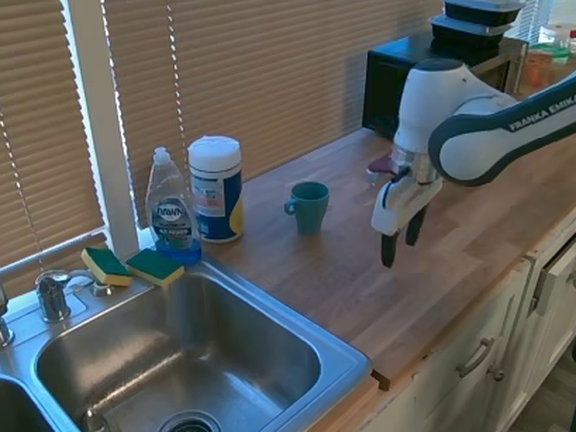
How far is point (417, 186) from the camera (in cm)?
89.7
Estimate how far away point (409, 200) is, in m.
0.899
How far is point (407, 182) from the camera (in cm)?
88.1
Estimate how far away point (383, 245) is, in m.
0.953
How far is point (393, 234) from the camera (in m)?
0.922
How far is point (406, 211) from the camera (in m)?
0.901
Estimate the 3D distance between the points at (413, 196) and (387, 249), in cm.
10.4
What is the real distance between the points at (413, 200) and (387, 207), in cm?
6.7
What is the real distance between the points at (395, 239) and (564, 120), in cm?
33.5
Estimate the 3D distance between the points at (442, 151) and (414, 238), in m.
0.310
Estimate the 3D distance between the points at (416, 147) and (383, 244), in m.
0.183
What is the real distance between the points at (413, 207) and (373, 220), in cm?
8.0
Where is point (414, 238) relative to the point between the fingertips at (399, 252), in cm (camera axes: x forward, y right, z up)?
1.5, 3.2, 2.4
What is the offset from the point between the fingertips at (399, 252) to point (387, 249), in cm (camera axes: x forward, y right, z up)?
-5.6, -3.2, 0.9
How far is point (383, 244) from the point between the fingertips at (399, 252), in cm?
7.2
